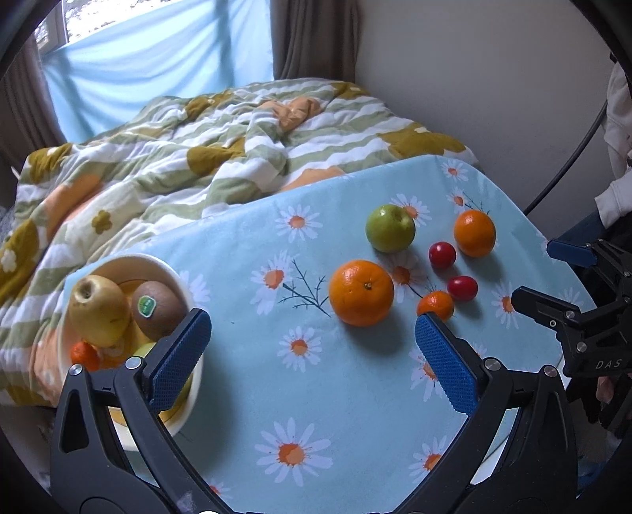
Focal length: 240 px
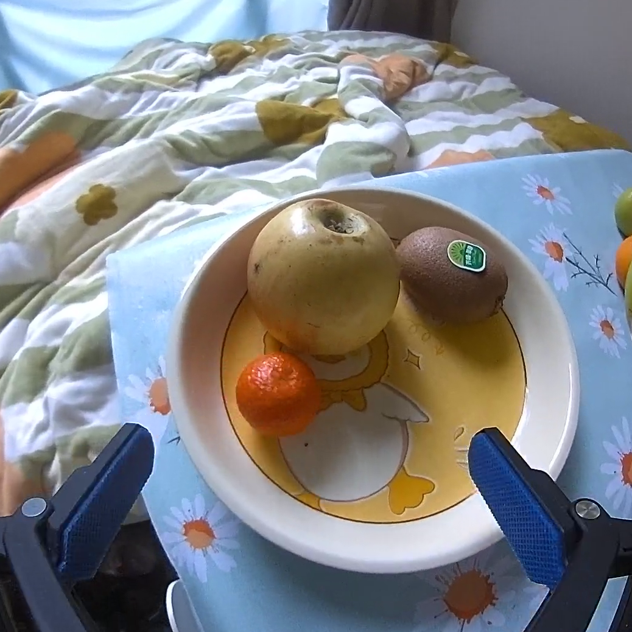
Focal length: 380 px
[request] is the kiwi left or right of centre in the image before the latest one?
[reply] left
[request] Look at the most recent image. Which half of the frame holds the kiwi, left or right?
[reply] right
